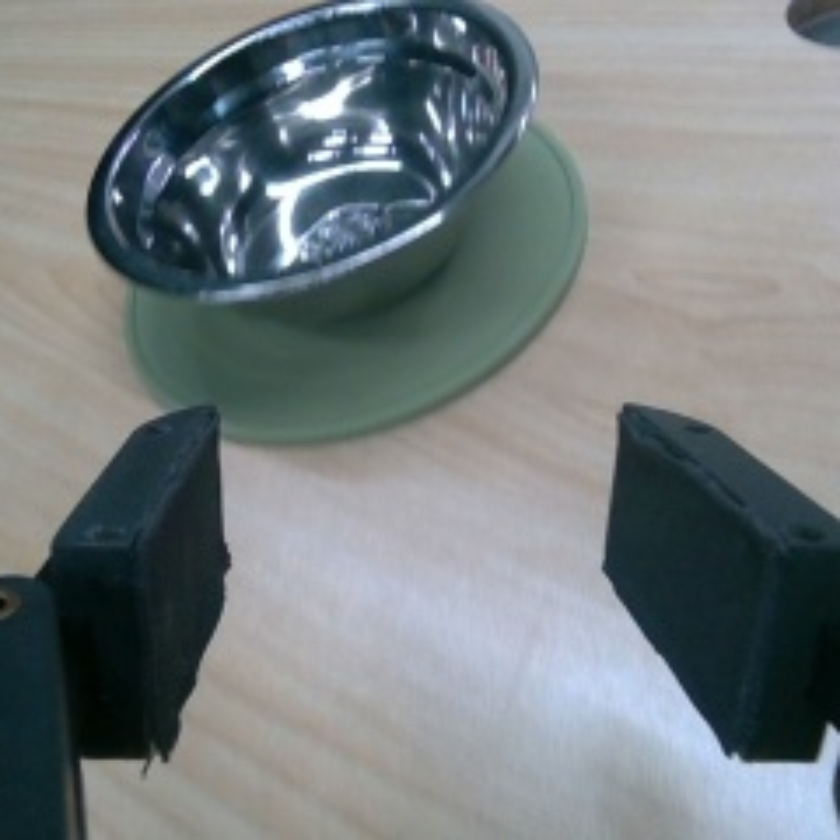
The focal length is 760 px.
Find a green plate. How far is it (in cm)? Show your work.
Location: (306, 383)
Edges: (158, 401), (585, 225)
Size in pixels = sqrt((585 - 158)^2 + (401 - 225)^2) = 462 px
Real size: about 14.2 cm
Depth = focal length * real size / size in pixels = 760 * 14.2 / 462 = 23.4 cm
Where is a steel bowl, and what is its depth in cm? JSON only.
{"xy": [295, 169], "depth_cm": 27.3}
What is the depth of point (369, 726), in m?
0.167
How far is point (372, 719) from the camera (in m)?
0.168
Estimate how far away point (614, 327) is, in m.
0.208
